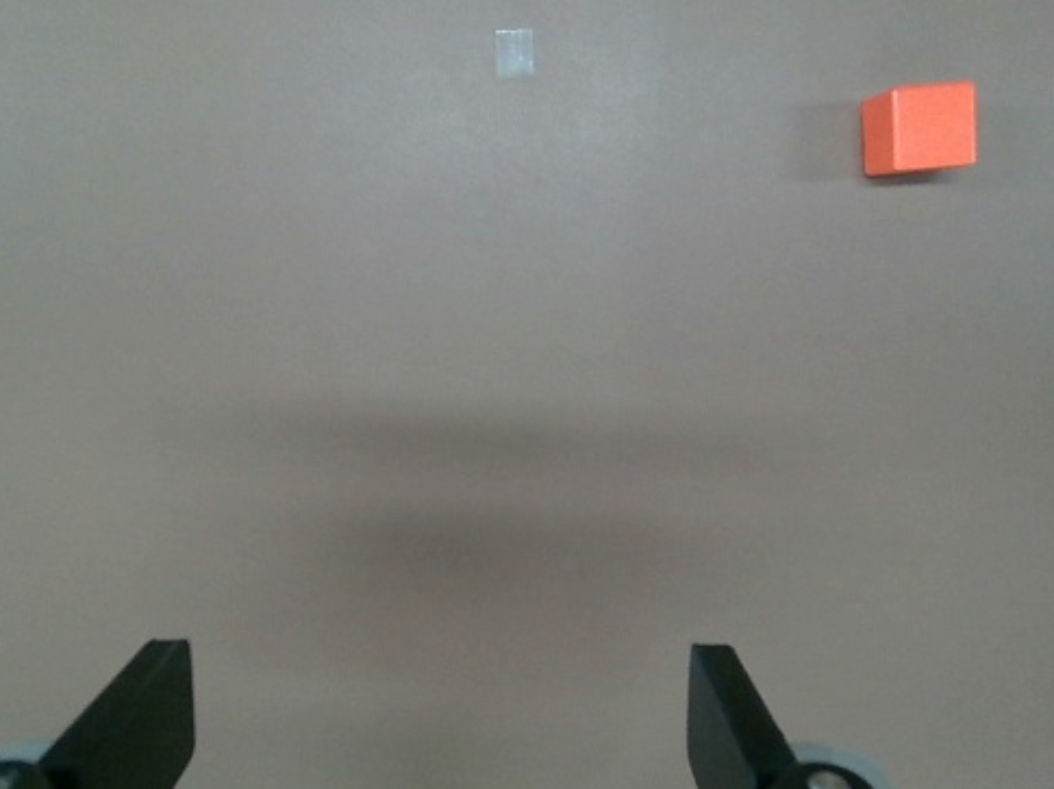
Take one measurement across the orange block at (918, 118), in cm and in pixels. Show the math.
Actual span ≈ 5.2 cm
Edge pixels: (916, 84), (923, 171)
Span in the image = √((923 − 916)² + (171 − 84)²) = 87 px
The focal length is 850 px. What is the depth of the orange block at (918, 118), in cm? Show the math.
Distance from the camera = focal length × actual span / span in the image = 850 × 5.2 / 87 = 50.8 cm
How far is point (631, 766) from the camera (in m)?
0.608
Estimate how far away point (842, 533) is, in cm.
58.2
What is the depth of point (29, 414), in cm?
59.1
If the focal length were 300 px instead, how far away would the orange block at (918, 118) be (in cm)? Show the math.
Distance from the camera = focal length × actual span / span in the image = 300 × 5.2 / 87 = 17.9 cm
